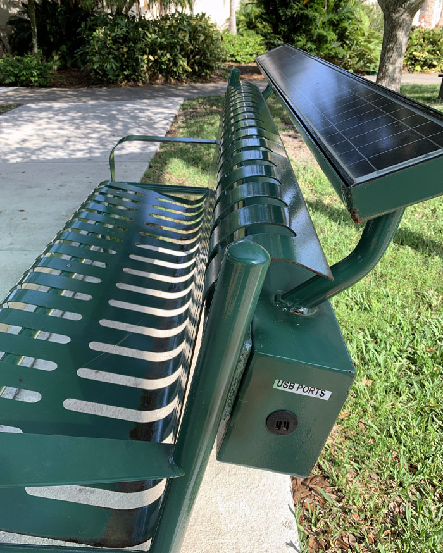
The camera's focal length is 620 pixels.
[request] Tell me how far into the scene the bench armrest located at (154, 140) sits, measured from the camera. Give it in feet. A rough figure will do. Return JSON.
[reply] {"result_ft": 9}
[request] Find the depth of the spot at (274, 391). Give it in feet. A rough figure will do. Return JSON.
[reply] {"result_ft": 6}
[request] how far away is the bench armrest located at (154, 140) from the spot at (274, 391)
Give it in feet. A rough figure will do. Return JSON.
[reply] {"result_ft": 5}
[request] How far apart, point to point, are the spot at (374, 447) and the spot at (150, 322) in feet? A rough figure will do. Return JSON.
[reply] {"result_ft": 3}
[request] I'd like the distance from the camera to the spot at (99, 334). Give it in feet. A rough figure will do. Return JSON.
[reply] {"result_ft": 7}
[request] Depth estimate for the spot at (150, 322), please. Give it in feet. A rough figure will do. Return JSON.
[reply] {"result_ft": 7}
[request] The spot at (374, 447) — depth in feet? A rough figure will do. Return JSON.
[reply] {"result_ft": 7}
